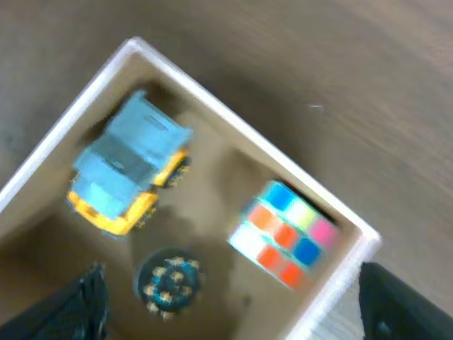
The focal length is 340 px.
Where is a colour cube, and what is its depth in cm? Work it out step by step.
Pixel: (284, 234)
Edges: (258, 265), (308, 203)
Apparent span = sqrt((308 - 258)^2 + (265 - 203)^2) = 80 px
True span ≈ 5.6 cm
Distance = focal length * true span / apparent span = 340 * 5.6 / 80 = 23.8 cm
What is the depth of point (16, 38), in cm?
30.1
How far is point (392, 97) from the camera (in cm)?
31.3
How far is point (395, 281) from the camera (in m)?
0.079
